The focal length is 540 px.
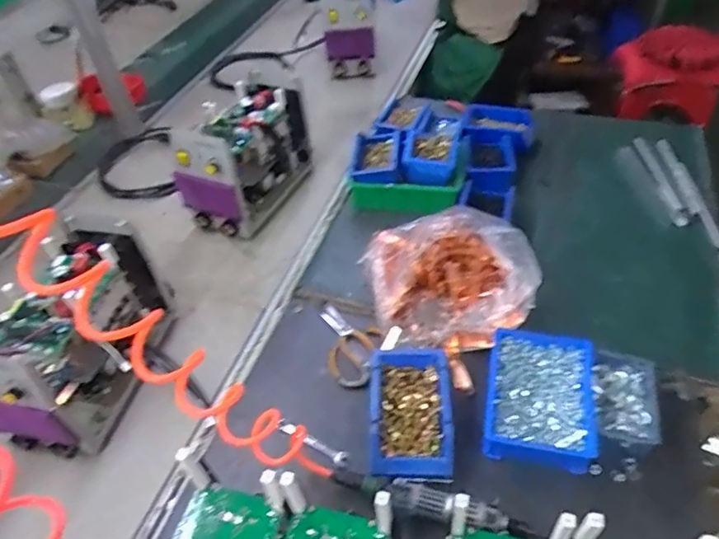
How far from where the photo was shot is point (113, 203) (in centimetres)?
131.9

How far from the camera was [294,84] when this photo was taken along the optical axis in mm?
1154

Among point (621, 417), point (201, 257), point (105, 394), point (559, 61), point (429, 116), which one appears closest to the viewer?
point (621, 417)

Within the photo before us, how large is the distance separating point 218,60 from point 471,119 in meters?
1.010

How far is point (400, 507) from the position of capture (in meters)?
0.717

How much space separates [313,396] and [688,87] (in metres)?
1.756

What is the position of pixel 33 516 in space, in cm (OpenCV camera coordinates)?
(-46.3, 35.0, 76.6)

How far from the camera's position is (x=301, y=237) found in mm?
1154

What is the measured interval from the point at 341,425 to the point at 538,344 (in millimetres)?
337

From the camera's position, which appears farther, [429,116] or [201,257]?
[429,116]

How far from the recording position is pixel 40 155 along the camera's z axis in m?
1.468

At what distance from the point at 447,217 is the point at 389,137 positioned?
0.351 metres

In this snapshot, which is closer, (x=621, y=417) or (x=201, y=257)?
(x=621, y=417)

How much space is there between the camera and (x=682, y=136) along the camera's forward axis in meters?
1.214

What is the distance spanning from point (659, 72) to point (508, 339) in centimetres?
149.8

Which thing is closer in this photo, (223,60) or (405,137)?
(405,137)

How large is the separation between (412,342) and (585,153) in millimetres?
708

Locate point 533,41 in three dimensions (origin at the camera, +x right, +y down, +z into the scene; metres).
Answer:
(0.521, -0.681, 1.613)

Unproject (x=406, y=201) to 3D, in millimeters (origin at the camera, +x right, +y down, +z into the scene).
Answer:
(95, -139, 1104)

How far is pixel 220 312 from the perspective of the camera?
101.4cm

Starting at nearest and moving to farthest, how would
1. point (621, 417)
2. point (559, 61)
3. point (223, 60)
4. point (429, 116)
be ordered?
point (621, 417), point (429, 116), point (223, 60), point (559, 61)

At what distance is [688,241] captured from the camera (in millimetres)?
1015

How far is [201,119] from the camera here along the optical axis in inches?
44.76
